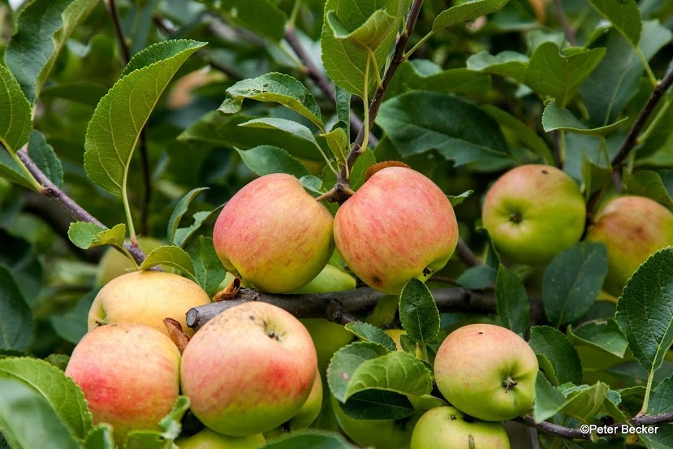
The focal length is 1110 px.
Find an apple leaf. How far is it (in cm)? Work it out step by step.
Location: (130, 113)
Edge pixels: (91, 179), (174, 40)
Apparent size = sqrt((174 - 91)^2 + (179 - 40)^2) = 162 px
True size: about 9.3 cm
Distance from the camera = focal length * true size / apparent size = 1110 * 9.3 / 162 = 63.7 cm
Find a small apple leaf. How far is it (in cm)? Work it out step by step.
Location: (274, 94)
Edge pixels: (226, 89), (315, 101)
Apparent size = sqrt((315 - 226)^2 + (101 - 89)^2) = 90 px
True size: about 4.8 cm
Distance from the camera = focal length * true size / apparent size = 1110 * 4.8 / 90 = 59.2 cm
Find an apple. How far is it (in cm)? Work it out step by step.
Location: (248, 369)
Edge pixels: (195, 413), (302, 325)
Apparent size = sqrt((302 - 195)^2 + (413 - 325)^2) = 139 px
True size: about 6.6 cm
Distance from the camera = focal length * true size / apparent size = 1110 * 6.6 / 139 = 52.7 cm
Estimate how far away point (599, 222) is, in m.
0.741
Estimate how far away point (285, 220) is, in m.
0.587
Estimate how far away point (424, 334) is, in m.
0.595
